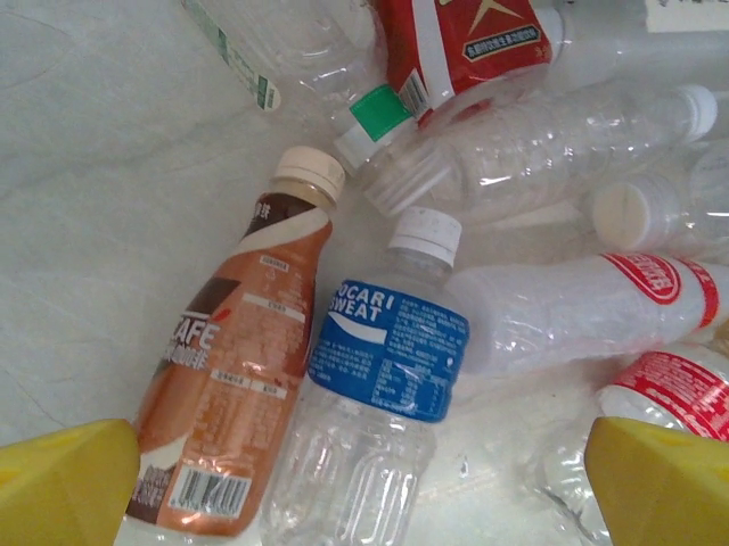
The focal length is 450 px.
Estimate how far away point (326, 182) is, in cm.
20.5
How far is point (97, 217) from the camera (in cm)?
21.1
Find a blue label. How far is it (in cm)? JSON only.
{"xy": [388, 352], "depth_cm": 17.2}
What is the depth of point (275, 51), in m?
0.187
